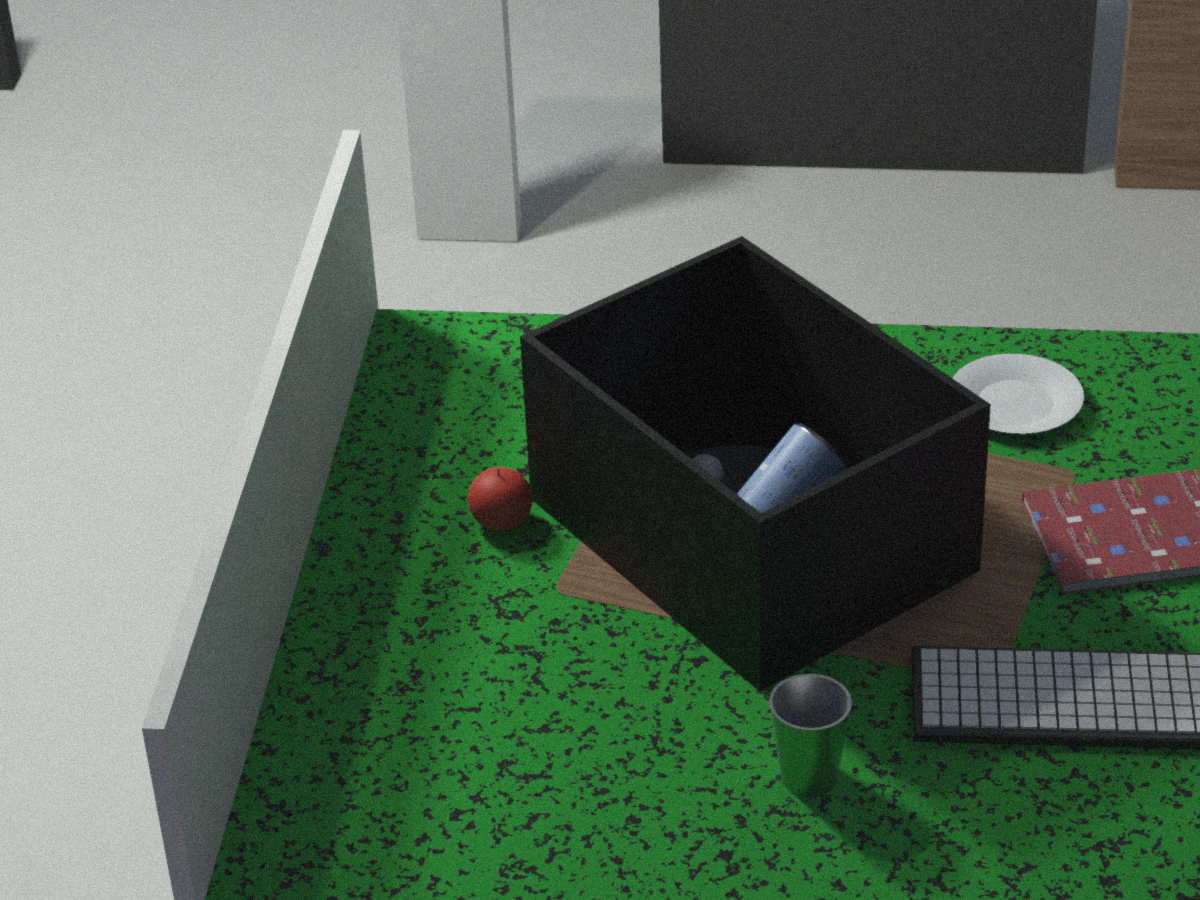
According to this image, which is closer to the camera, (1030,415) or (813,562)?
(813,562)

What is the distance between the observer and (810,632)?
2.80 metres

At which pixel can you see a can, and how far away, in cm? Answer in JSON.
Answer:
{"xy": [792, 469], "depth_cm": 291.8}

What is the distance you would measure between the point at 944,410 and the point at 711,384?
1.193 ft

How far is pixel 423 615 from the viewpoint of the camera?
2.91 meters

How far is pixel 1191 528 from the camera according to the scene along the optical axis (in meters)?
2.95

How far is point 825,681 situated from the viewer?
8.734 feet

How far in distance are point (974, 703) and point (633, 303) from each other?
1.907ft

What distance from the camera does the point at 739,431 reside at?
3.13 m

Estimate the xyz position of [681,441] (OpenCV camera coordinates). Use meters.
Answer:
(0.092, -0.010, 3.120)

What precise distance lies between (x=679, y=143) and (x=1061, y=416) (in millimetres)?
1918

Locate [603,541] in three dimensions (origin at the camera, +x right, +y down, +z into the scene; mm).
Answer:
(4, 97, 2948)

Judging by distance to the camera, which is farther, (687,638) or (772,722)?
(687,638)

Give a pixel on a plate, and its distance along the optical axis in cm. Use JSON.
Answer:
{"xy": [1023, 391], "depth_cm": 317.1}

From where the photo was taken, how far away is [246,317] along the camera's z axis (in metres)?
4.62

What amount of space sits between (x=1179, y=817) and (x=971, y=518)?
1.318ft

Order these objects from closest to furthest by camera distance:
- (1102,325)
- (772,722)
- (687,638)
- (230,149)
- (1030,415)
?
(772,722) → (687,638) → (1030,415) → (1102,325) → (230,149)

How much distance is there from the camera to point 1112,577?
2.89 m

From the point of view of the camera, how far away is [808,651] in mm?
2811
